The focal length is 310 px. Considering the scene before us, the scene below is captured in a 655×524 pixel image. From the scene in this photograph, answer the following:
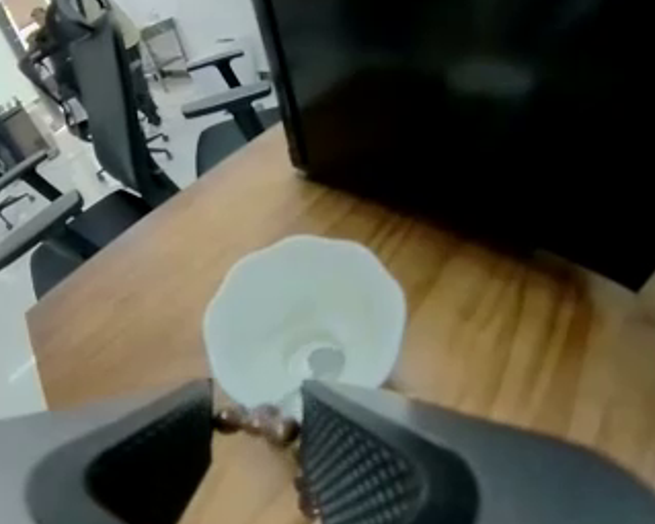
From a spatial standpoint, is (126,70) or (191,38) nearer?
(126,70)

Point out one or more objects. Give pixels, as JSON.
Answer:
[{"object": "spoon", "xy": [257, 424]}, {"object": "cup", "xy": [300, 305]}]

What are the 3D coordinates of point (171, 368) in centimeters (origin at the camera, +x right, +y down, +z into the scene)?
(-12.6, 9.2, 22.8)

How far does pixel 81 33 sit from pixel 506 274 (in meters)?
0.929

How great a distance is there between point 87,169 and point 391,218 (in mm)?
3057

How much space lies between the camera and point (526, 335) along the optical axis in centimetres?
22.3

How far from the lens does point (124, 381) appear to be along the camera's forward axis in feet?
0.724

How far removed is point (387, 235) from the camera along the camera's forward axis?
302mm

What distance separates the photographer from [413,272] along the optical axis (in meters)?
0.271

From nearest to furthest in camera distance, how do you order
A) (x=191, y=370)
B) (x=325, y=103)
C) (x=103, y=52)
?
(x=191, y=370), (x=325, y=103), (x=103, y=52)

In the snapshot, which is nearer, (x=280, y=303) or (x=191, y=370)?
(x=280, y=303)

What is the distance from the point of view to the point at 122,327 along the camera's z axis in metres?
0.256

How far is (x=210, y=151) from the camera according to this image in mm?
1034

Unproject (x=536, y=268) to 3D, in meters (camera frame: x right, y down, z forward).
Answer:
(0.184, 0.008, 0.257)

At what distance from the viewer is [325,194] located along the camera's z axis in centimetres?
35.2

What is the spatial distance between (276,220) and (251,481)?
0.246 metres

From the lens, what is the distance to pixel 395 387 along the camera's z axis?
211 millimetres

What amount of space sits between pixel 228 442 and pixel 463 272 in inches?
8.94
